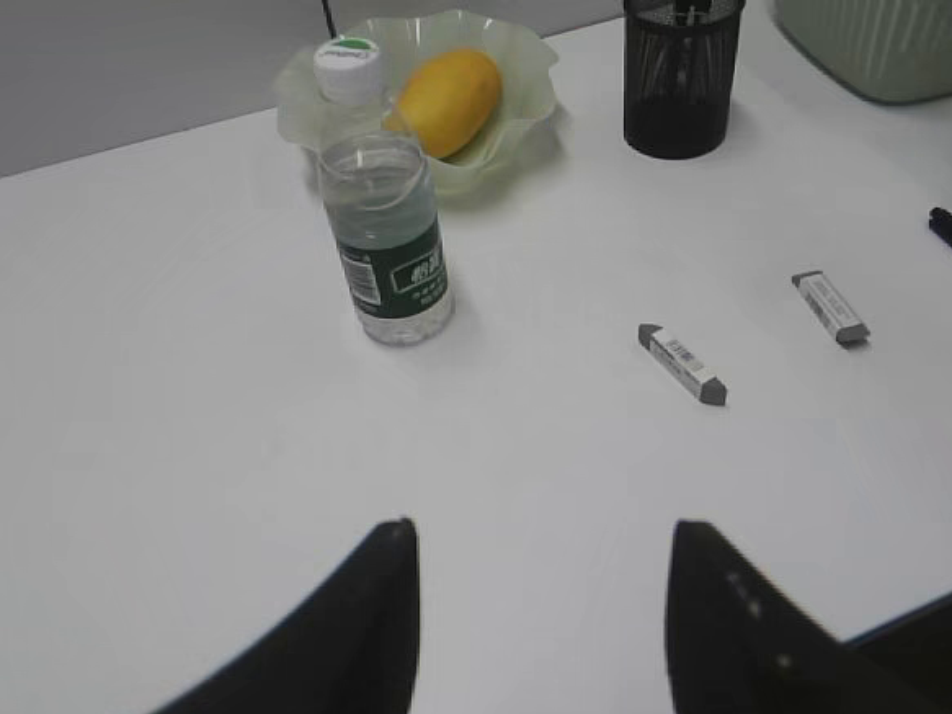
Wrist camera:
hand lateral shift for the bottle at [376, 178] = 7.9cm left.
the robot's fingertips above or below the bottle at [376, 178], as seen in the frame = Below.
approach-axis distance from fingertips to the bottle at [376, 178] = 31.3cm.
